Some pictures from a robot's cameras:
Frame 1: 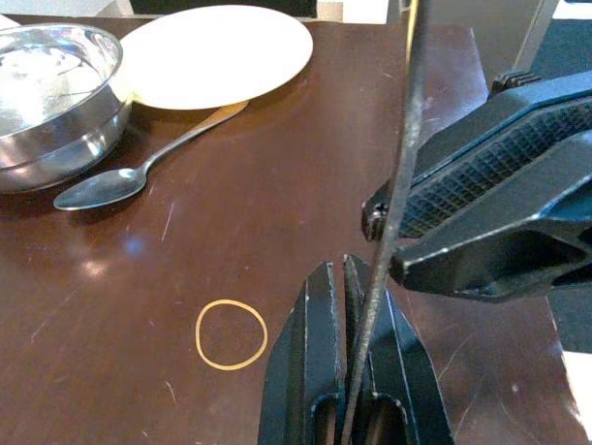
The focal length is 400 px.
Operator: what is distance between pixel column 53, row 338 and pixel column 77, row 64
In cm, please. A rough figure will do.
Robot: 22 centimeters
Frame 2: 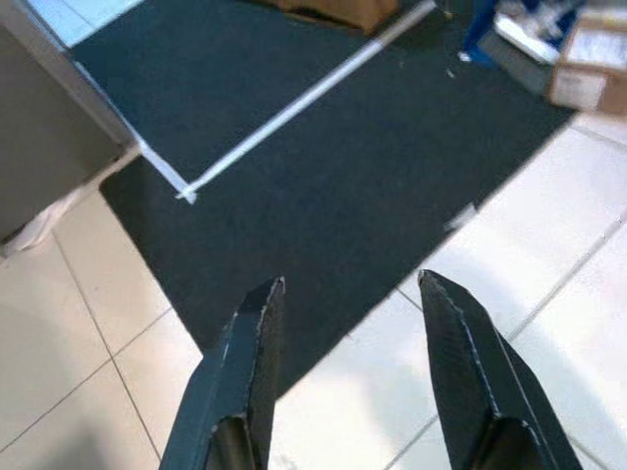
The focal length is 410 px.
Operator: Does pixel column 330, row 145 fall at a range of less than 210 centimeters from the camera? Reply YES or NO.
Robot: YES
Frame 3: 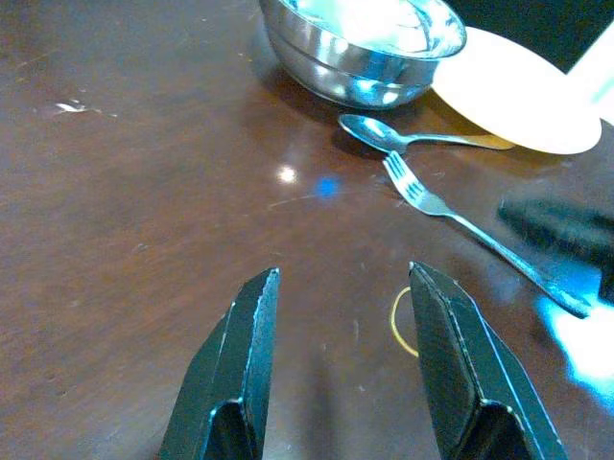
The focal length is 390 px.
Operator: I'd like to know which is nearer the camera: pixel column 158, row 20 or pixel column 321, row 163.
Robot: pixel column 321, row 163
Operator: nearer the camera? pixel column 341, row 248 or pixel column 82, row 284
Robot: pixel column 82, row 284
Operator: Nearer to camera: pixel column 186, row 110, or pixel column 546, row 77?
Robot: pixel column 186, row 110
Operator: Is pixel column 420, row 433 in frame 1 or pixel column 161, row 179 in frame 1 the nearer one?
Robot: pixel column 420, row 433 in frame 1
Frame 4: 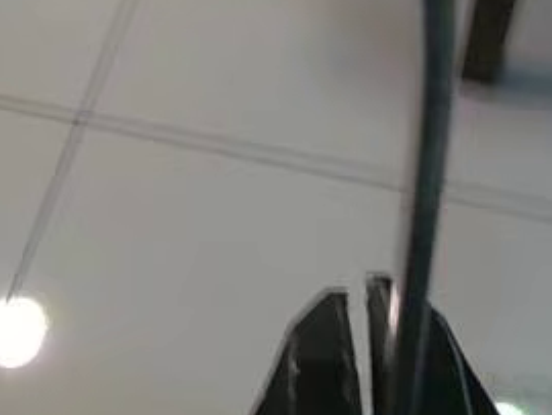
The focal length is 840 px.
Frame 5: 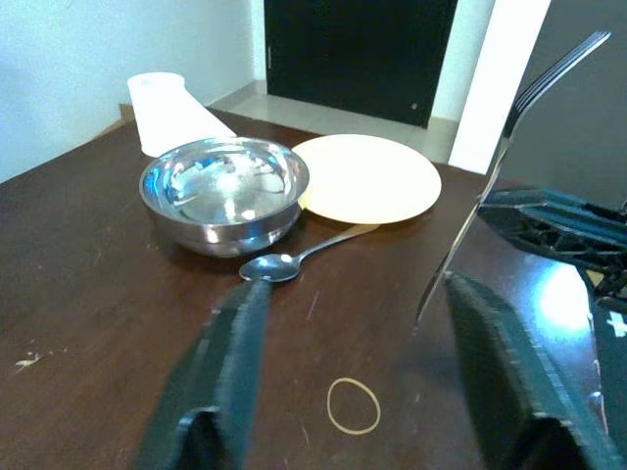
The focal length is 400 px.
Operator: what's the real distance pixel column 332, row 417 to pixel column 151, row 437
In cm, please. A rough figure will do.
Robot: 23 centimeters
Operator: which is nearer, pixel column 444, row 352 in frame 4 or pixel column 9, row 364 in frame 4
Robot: pixel column 444, row 352 in frame 4
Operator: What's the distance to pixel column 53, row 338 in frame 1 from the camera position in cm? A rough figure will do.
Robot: 21 centimeters
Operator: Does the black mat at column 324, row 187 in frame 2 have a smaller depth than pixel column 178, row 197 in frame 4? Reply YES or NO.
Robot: NO
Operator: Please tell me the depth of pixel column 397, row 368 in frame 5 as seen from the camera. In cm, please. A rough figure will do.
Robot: 31 centimeters
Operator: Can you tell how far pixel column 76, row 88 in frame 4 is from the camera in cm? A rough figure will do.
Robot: 88 centimeters
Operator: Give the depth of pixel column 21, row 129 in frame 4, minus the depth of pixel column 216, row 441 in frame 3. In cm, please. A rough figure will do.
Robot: 82 centimeters
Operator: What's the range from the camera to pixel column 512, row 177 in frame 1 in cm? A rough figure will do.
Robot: 7 centimeters
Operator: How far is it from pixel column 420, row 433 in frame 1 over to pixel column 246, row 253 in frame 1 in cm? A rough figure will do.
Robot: 18 centimeters
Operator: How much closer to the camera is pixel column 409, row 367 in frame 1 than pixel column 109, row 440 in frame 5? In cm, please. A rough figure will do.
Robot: 18 centimeters
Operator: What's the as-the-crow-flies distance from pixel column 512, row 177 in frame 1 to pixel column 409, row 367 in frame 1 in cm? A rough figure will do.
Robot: 4 centimeters
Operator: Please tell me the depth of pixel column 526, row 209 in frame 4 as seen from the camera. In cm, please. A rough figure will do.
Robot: 71 centimeters
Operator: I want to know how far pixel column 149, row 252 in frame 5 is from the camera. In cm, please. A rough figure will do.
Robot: 39 centimeters
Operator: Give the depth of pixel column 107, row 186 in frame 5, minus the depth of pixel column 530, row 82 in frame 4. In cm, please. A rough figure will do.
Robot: -29 centimeters
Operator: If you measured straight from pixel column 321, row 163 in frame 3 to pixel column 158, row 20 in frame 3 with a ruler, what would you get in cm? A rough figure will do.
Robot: 18 centimeters
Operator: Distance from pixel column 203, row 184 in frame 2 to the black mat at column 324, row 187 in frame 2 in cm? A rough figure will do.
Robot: 32 centimeters
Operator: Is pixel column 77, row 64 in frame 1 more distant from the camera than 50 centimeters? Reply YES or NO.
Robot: NO
